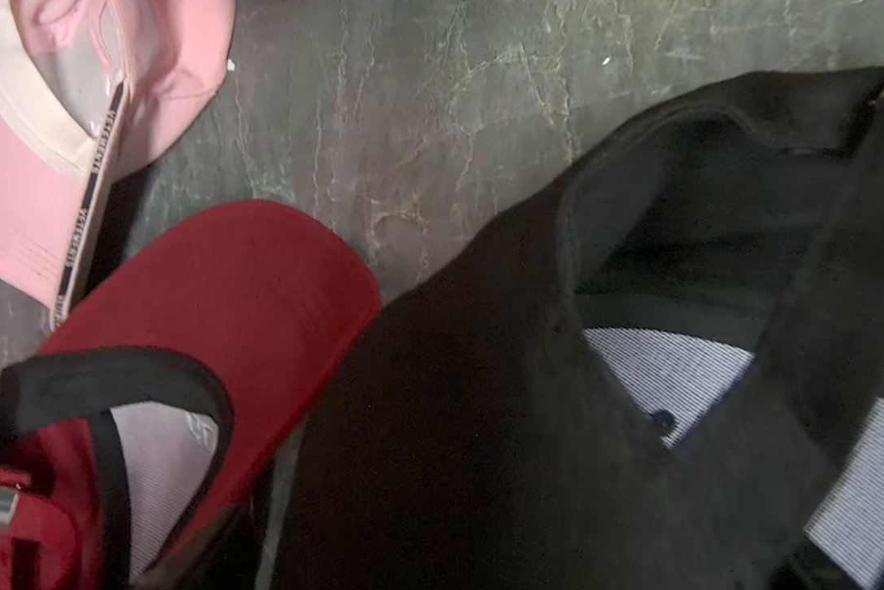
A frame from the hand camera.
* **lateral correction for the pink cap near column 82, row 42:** Left.
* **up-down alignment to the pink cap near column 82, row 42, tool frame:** 0.028 m up.
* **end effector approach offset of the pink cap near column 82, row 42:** 0.279 m.
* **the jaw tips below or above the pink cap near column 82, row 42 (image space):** Below.
